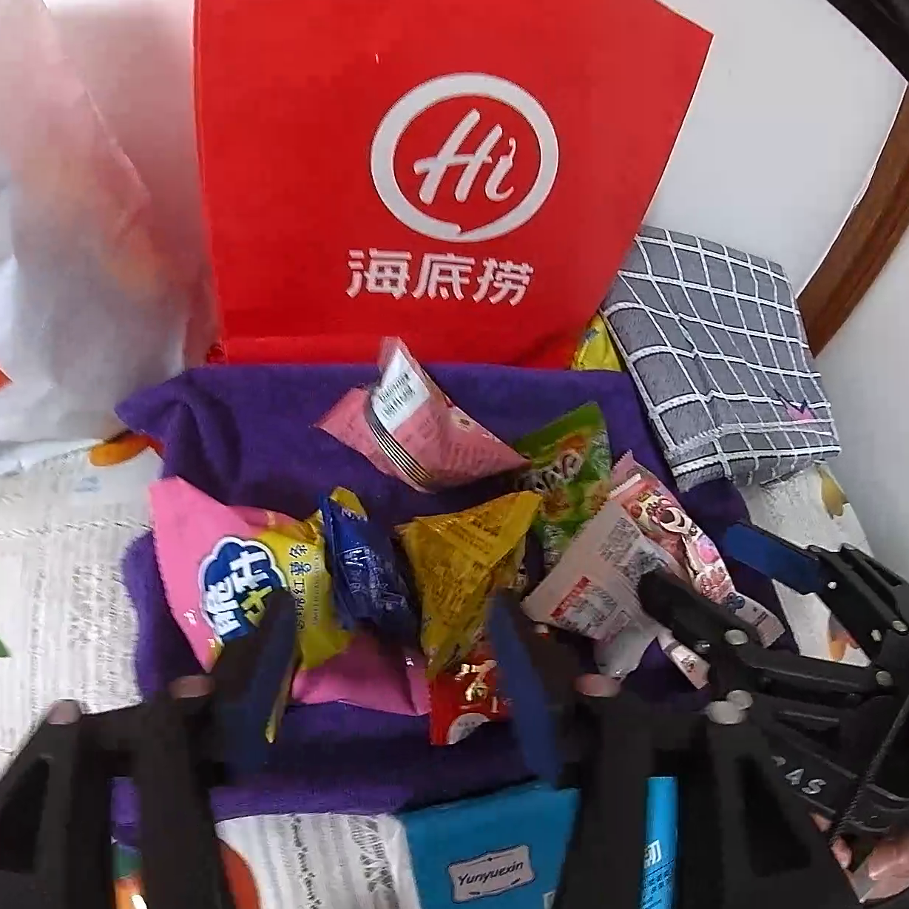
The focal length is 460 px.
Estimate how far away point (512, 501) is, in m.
0.15
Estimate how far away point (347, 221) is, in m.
0.18
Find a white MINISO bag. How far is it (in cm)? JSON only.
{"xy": [38, 334], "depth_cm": 14.4}
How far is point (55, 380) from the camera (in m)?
0.17
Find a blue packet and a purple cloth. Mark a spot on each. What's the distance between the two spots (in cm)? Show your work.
Blue packet: at (370, 595), depth ≈ 15.2 cm
Purple cloth: at (235, 431), depth ≈ 23.1 cm
Difference across the image ≈ 10.1 cm
Depth difference = 23.1 - 15.2 = 7.9 cm
Straight-line distance = √(difference across the image² + depth difference²) = √(10.1² + 7.9²) = 12.8 cm
